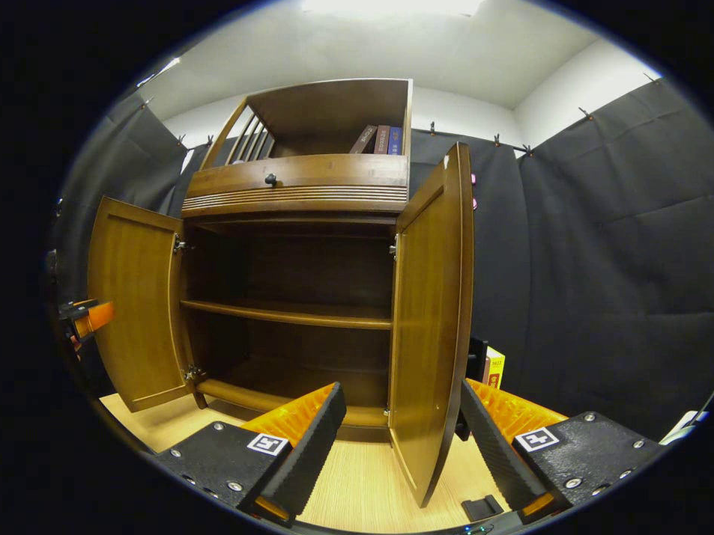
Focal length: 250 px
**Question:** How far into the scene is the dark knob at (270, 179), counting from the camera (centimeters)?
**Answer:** around 48.2 centimeters

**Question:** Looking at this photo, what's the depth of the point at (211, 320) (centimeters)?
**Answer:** around 67.2 centimeters

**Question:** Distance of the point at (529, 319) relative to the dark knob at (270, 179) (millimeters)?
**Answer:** around 1215 millimeters

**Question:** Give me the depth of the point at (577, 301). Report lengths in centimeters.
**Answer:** around 65.4 centimeters

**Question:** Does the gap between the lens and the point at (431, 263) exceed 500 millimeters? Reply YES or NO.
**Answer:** NO

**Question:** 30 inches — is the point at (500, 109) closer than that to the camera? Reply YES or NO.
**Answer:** NO

